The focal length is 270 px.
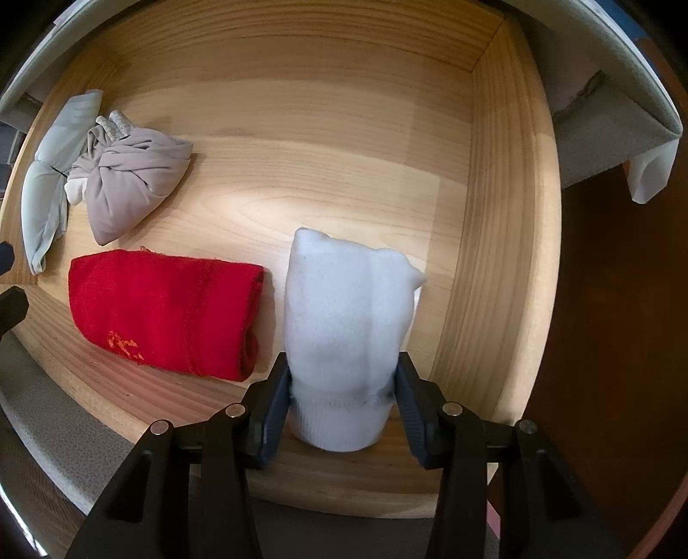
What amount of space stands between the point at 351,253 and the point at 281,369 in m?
0.05

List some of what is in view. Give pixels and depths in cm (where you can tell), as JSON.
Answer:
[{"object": "open wooden drawer", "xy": [494, 214]}, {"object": "red roll", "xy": [163, 313], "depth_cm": 11.0}, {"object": "white roll", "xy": [344, 310], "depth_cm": 9.5}, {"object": "long pale roll", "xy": [51, 181]}]

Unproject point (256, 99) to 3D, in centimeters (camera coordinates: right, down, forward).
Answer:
(-6.0, -13.1, 13.8)

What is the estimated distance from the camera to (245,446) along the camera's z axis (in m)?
0.06

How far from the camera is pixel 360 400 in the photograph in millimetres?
100

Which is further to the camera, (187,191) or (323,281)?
(187,191)

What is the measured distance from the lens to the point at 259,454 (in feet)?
0.20

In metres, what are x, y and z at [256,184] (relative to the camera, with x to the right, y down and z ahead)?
(-0.051, -0.062, 0.139)

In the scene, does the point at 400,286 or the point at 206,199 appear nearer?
the point at 400,286

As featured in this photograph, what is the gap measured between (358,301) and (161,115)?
0.702 feet

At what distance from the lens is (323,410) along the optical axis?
10.0 cm

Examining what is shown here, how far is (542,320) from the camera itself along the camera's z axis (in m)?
0.07

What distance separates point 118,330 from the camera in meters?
0.11

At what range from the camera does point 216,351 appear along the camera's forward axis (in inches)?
4.39

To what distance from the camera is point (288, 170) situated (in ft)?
0.46

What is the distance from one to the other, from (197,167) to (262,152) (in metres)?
0.05

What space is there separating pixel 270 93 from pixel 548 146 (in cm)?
17.0
